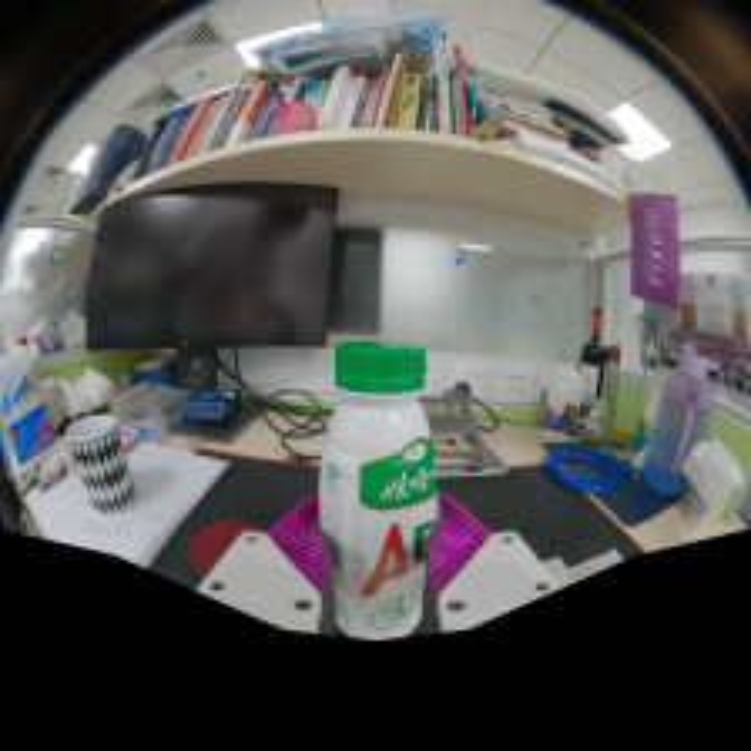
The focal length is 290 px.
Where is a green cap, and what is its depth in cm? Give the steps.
Position in the image: (360, 367)
Endpoints: (336, 368), (424, 368)
Size in pixels = 424 - 336 = 88 px
True size ≈ 3.1 cm
Distance = focal length · true size / size in pixels = 290 · 3.1 / 88 = 10.2 cm
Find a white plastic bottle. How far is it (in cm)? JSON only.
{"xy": [377, 497], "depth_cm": 9.7}
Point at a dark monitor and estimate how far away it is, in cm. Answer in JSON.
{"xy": [243, 263], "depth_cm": 47.7}
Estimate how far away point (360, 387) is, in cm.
10.0
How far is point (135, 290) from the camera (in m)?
0.408
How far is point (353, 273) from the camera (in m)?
0.604
